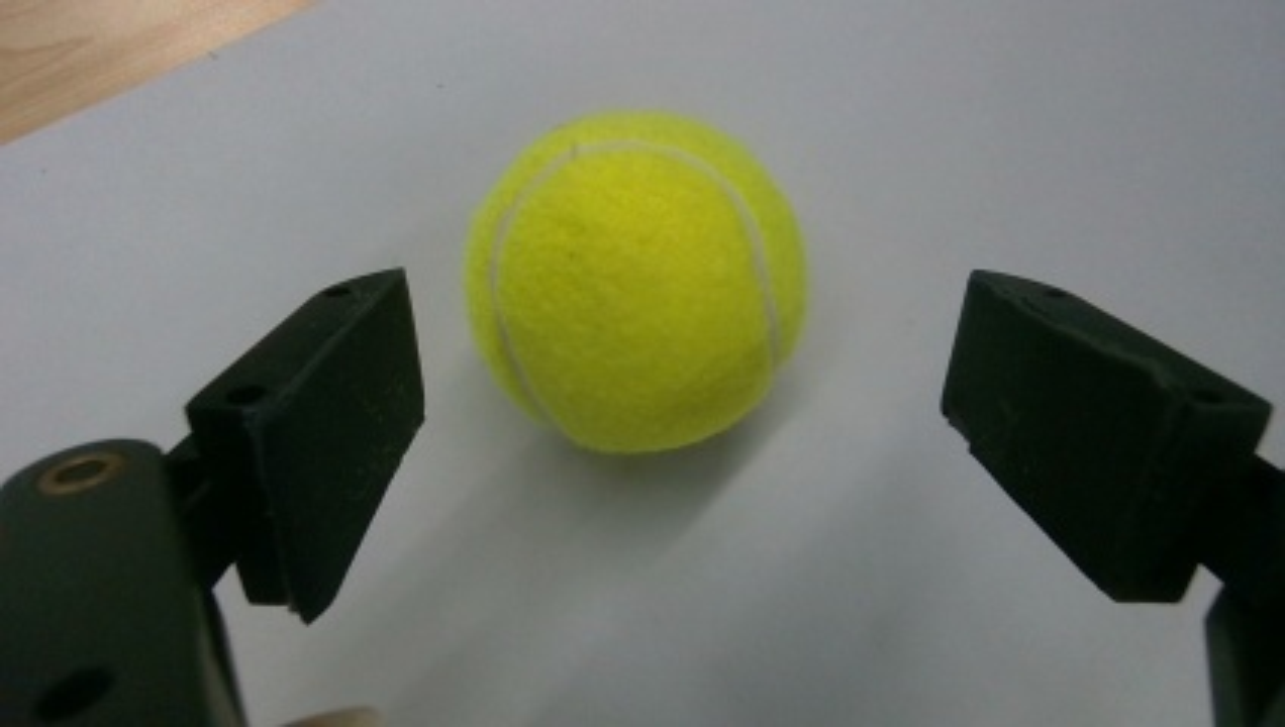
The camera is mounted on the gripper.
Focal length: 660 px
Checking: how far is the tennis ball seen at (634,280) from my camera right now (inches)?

I'd say 4 inches.

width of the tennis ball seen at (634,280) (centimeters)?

The tennis ball seen at (634,280): about 6 centimeters.

